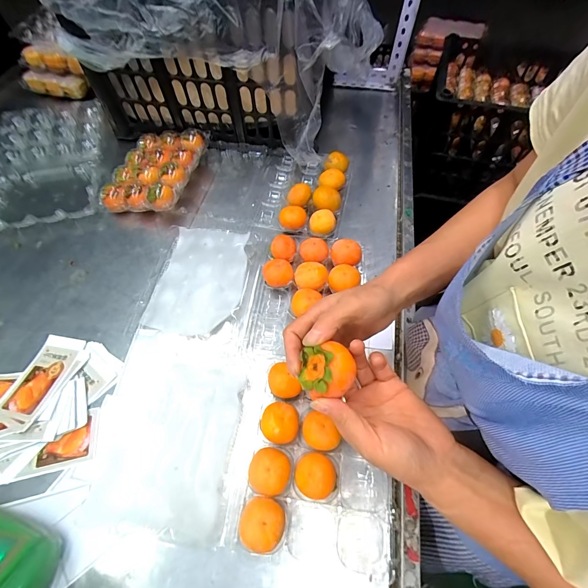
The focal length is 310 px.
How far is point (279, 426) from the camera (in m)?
0.383
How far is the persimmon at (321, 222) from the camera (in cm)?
57.1
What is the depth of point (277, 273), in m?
0.497
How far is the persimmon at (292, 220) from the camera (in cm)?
57.6
